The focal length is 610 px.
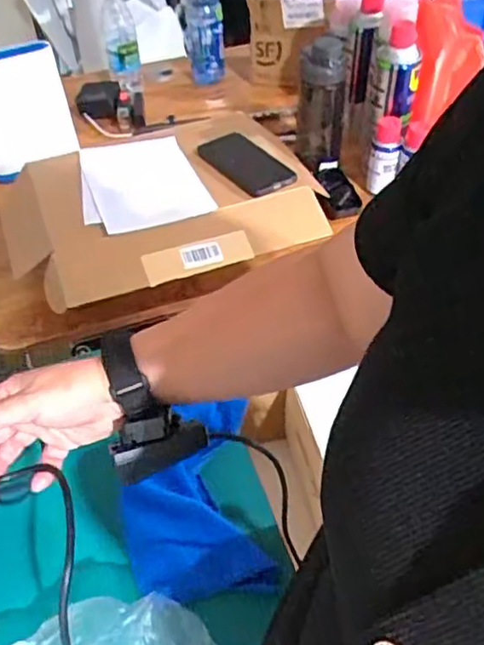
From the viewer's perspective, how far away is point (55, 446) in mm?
492

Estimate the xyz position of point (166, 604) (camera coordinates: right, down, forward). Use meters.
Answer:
(-0.061, 0.228, 0.492)

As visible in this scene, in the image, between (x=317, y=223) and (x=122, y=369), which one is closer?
(x=122, y=369)

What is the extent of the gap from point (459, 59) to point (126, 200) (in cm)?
56.9

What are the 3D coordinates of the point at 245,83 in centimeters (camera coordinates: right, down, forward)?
(0.7, -47.3, 121.5)

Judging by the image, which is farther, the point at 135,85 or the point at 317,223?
the point at 135,85

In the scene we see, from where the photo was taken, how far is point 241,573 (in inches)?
21.39

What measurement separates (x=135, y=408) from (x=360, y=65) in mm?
775

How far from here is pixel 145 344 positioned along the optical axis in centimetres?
44.5

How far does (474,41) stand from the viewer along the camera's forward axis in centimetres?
96.9

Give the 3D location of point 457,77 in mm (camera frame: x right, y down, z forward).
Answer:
(337, -386, 968)

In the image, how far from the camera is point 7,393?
0.447 metres

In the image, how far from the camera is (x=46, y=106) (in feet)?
3.280

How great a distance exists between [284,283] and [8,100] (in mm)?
753

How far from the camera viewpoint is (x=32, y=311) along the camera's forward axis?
839 millimetres

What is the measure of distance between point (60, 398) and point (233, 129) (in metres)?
0.663

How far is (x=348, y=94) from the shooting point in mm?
1031

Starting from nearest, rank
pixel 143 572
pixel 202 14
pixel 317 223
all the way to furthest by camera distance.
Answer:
1. pixel 143 572
2. pixel 317 223
3. pixel 202 14

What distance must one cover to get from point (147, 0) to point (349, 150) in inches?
47.34

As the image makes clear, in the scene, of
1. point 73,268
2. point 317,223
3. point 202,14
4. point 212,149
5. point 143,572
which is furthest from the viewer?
point 202,14

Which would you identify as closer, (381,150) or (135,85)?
(381,150)

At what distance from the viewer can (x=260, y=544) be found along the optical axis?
0.562 m

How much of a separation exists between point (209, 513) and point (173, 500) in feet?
0.117
